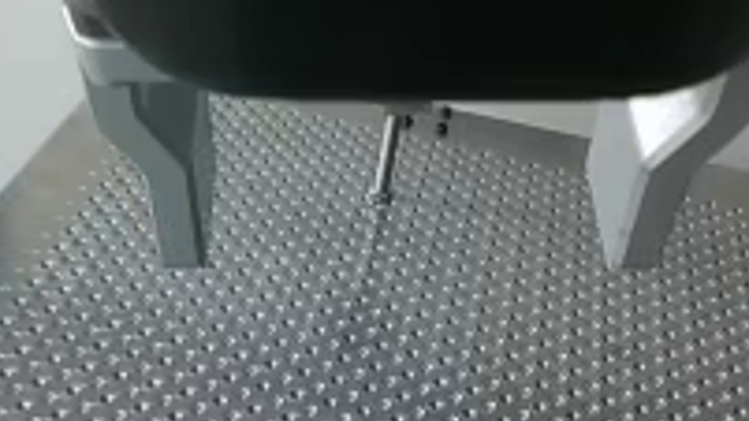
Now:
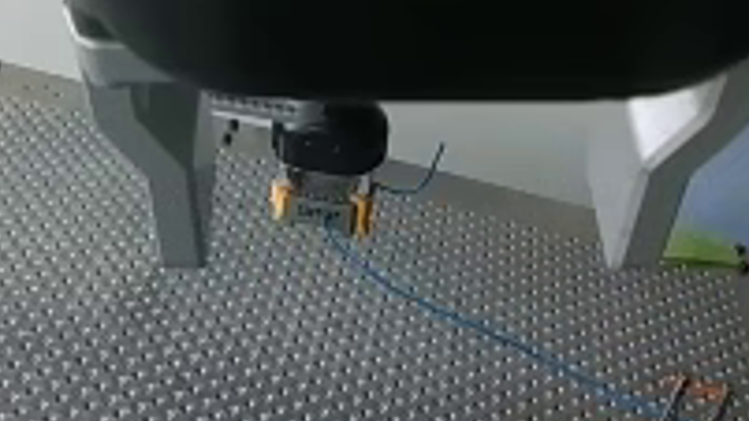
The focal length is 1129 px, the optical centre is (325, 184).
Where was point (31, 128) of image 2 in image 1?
[226, 124]
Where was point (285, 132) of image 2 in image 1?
hidden
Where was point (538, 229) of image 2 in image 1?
out of view
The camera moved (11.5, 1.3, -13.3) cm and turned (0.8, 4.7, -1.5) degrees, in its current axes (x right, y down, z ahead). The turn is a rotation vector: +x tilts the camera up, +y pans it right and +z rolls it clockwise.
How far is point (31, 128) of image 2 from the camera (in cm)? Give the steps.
Match in image 1: (226, 124)
Lens distortion: small
Without the rotation = (226, 124) rotated by (-0.8, -4.7, 1.5) degrees = (133, 135)
Disparity in x = 133 − 31 = 102 px
Pixels from centre = 133 − 325 = -192 px
Depth = (focal length × move right − pixels from centre × move ahead) ÷ disparity = (1129 × 11.5 − (-192) × (-13.3)) ÷ 102 = (12983.5 − 2553.6) ÷ 102 = 10429.9 ÷ 102 = 102.3 cm
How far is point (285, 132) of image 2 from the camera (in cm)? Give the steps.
Match in image 1: hidden, so can't triangulate
Depth by eye ≈ 69.8 cm
